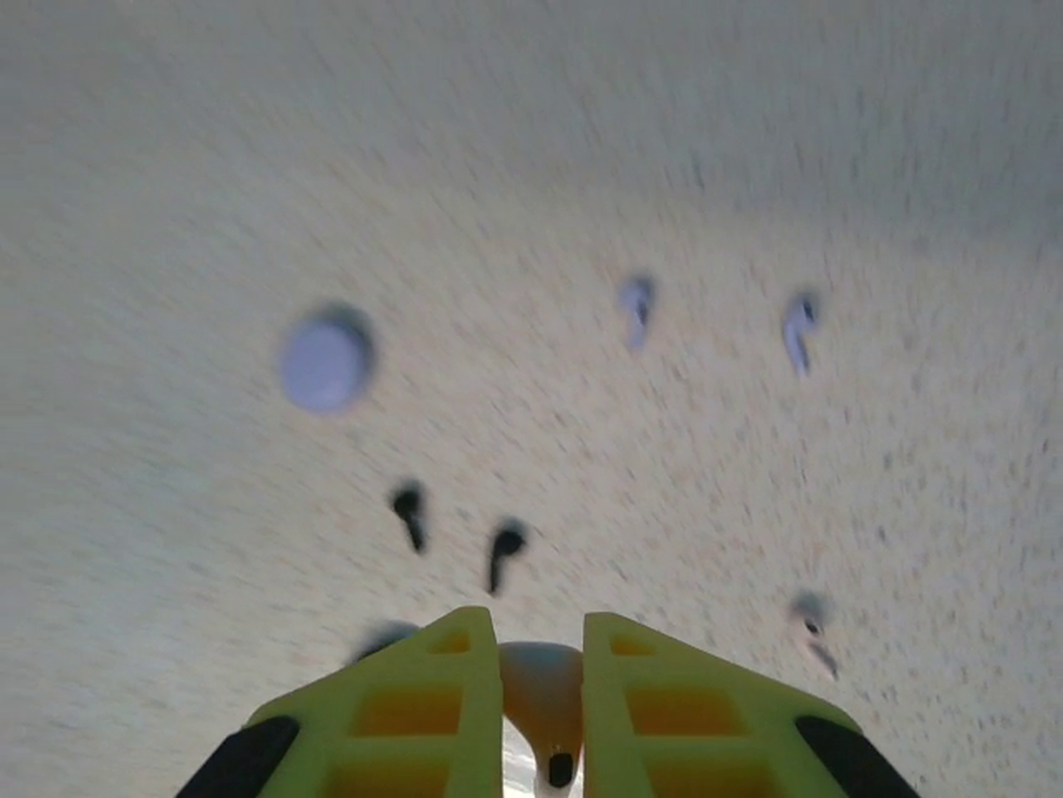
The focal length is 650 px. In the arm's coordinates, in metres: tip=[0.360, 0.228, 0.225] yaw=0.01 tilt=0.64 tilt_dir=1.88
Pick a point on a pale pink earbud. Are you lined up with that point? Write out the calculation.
Pale pink earbud: pixel (543, 690)
Going straight down, the gripper lands at: (547, 643)
Gap right in the picture ≈ 0.000 m
Gap up in the picture ≈ -0.006 m
Picture right, in the arm's axes = (cos(yaw), sin(yaw)) = (cos(0.01), sin(0.01)) = (1.000, 0.010)
Picture up, in the arm's axes = (-sin(yaw), cos(yaw)) = (-0.010, 1.000)
Move = gap right × picture right + gap up × picture up = 0.000 × (1.000, 0.010) + (-0.006) × (-0.010, 1.000) = (0.000, -0.006) m
Target = tip + move = (0.360, 0.228) + (0.000, -0.006) = (0.360, 0.222) m
Length of the move = √(0.000² + (-0.006)²) = 0.006 m
Lined up (within 0.02 m)? 0.006 < 0.02, so yes
